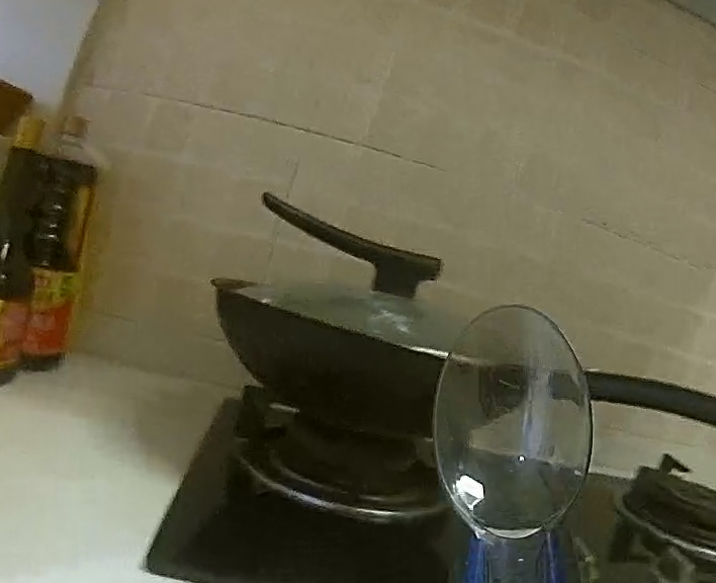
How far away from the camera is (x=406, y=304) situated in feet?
1.821

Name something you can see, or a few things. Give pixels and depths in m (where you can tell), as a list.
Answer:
- clear plastic spoon (515, 425)
- lidded black wok (334, 335): 0.445 m

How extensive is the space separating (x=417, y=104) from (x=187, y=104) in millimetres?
318

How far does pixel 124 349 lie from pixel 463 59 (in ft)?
2.023

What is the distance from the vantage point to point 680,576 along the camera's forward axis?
43.3 cm

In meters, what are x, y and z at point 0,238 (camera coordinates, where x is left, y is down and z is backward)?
(0.384, -0.071, -0.583)

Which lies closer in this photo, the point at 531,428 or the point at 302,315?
the point at 531,428

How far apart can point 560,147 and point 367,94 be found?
28.9 cm

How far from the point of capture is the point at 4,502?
0.369 meters

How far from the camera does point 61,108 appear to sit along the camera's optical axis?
0.784 m

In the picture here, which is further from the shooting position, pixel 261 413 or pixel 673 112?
pixel 673 112

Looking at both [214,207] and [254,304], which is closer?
[254,304]

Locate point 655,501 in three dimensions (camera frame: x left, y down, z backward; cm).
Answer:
(-33.7, 23.8, -62.3)

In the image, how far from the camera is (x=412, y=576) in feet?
1.324

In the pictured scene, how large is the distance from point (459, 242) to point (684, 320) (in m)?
0.391

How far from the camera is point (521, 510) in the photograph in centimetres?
11.3

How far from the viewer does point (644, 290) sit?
34.94 inches

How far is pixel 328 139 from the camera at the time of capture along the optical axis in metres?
0.841
